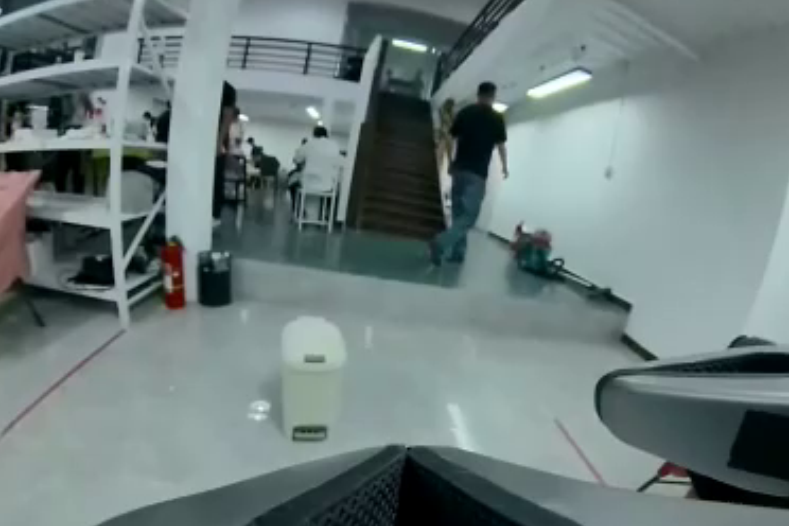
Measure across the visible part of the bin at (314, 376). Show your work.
True size ≈ 20.2 cm
Edges: (281, 378), (342, 378)
Apparent size = 342 - 281 = 61 px
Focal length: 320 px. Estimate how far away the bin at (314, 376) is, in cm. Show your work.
Distance from the camera = focal length · true size / apparent size = 320 · 20.2 / 61 = 106.0 cm
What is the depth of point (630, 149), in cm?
267.9
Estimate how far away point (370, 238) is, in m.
3.431
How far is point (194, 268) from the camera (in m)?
1.902
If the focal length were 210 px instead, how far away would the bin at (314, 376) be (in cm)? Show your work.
Distance from the camera = focal length · true size / apparent size = 210 · 20.2 / 61 = 69.5 cm
